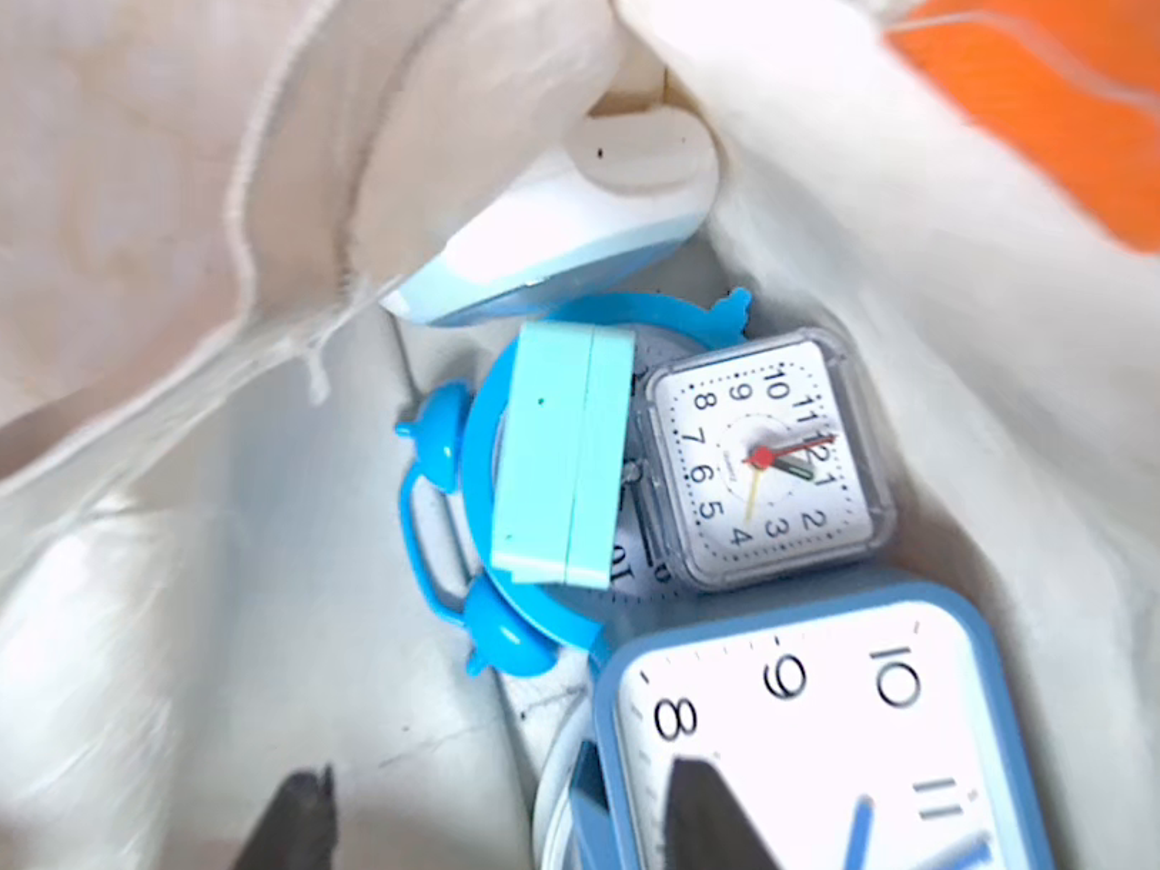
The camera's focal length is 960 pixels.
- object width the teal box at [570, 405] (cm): 3.1
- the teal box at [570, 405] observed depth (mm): 248
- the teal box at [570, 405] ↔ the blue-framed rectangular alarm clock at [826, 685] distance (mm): 91
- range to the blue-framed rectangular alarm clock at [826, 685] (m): 0.240
